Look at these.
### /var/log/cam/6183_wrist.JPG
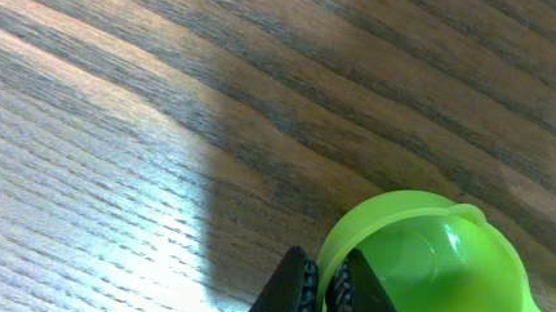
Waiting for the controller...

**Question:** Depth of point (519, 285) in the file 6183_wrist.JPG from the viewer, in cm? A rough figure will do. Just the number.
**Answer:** 9

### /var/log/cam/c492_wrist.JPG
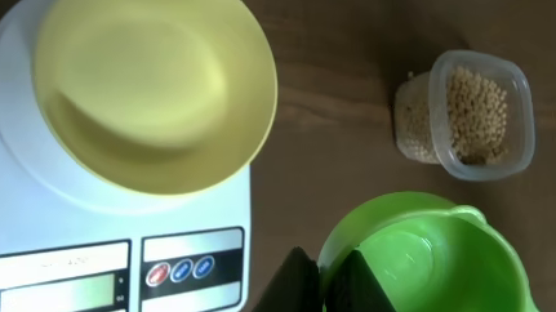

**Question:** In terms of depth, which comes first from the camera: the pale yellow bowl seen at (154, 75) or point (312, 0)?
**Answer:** pale yellow bowl seen at (154, 75)

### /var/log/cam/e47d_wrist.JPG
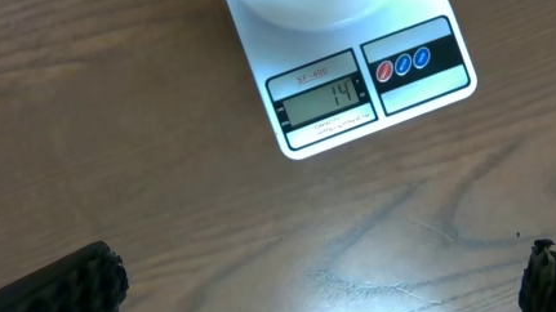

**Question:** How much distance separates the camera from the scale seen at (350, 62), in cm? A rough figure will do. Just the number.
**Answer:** 29

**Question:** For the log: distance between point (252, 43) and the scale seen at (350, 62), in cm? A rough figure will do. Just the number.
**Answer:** 7

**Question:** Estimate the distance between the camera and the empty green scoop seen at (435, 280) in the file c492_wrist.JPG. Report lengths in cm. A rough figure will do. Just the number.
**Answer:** 11

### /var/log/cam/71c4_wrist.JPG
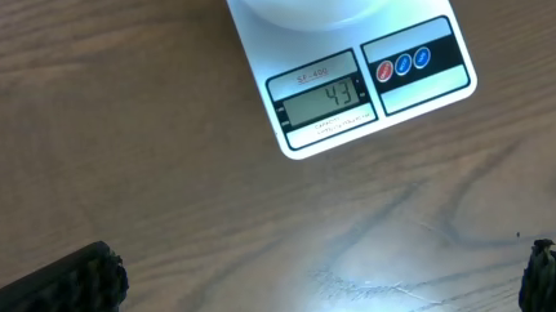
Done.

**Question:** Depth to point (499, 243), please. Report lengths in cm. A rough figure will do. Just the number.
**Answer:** 30

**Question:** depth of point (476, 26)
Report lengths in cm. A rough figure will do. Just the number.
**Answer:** 30

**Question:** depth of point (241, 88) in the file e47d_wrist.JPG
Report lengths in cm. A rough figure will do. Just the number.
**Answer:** 33

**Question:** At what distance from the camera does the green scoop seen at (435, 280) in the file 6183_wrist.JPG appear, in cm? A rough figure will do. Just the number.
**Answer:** 10

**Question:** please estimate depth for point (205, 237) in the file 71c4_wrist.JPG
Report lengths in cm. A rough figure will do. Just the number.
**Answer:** 32

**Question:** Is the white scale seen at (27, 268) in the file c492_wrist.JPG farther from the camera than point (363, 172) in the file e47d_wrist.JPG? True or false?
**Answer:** False

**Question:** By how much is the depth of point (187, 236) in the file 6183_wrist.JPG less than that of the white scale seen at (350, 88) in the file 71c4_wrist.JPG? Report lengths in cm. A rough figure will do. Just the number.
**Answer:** 18

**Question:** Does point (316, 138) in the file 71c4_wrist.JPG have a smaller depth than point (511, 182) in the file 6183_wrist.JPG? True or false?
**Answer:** False

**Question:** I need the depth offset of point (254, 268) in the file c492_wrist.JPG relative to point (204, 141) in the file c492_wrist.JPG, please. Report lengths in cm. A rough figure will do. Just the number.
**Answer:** 7

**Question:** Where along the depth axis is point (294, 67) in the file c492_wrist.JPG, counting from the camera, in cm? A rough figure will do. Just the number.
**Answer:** 35

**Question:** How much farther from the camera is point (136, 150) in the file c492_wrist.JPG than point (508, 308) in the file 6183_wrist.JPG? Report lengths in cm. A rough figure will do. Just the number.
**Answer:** 15

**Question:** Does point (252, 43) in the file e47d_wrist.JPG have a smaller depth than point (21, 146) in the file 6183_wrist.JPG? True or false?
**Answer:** False

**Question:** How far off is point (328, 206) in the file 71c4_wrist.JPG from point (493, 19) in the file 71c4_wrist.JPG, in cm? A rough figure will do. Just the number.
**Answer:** 19

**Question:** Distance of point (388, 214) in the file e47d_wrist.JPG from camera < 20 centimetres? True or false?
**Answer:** False

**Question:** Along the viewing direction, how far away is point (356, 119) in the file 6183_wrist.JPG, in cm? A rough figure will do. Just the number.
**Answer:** 11

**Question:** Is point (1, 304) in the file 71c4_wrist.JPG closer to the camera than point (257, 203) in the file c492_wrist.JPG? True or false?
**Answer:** True

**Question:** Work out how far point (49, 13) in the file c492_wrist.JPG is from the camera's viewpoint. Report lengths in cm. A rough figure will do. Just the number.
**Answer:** 18

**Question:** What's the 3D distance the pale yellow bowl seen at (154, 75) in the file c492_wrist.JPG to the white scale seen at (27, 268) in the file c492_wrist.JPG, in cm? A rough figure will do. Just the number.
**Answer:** 12

